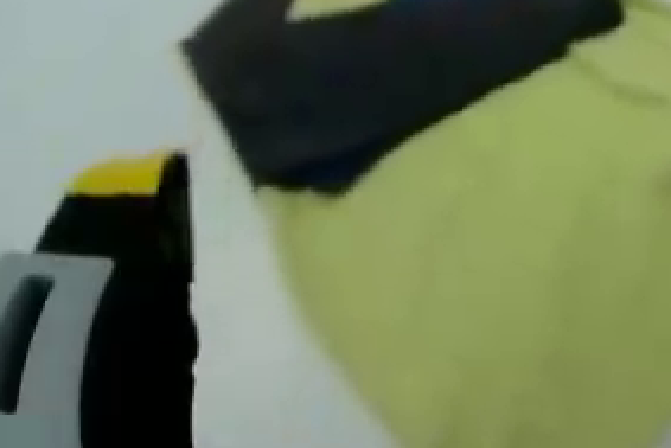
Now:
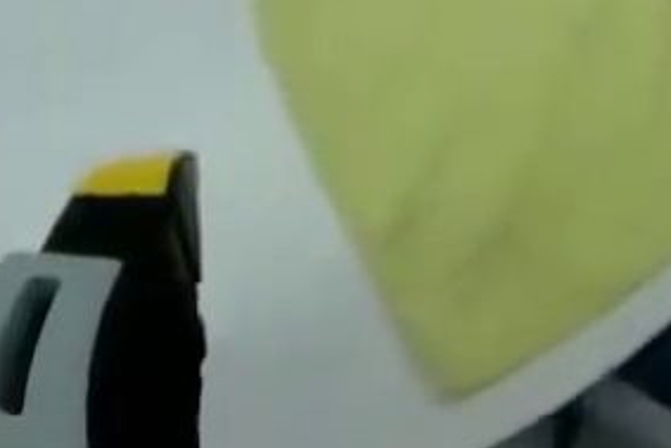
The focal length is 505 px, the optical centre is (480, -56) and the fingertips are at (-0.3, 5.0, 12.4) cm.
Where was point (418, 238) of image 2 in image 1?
[463, 445]
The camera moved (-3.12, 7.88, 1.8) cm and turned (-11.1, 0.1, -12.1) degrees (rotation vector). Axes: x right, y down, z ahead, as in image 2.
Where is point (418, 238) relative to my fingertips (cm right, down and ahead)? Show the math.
Same point in image 1: (463, 445)
Lens distortion: too large to triangulate
Estimated depth ≈ 16.8 cm
Right of the camera ≈ -2.4 cm
Down from the camera ≈ 11.2 cm
From the fingertips = (right, down, depth) - fingertips = (-2.4, 11.2, 16.8) - (-0.3, 5.0, 12.4) = (-2.1, 6.2, 4.4) cm
Is that point where the fingertips would close? no
